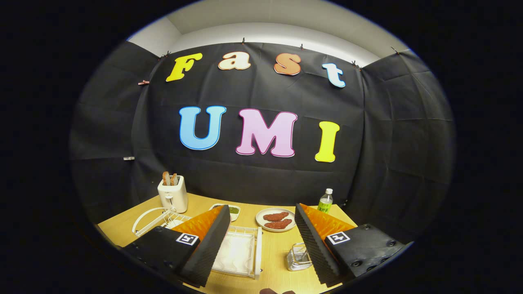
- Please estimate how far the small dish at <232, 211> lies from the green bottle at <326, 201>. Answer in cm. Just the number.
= 45.0
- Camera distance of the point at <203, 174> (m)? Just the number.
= 0.772
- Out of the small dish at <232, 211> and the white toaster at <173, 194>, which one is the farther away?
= small dish
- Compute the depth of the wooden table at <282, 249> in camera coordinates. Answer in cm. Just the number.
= 35.7
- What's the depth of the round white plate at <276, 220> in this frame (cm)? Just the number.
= 54.4
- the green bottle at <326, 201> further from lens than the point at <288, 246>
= yes
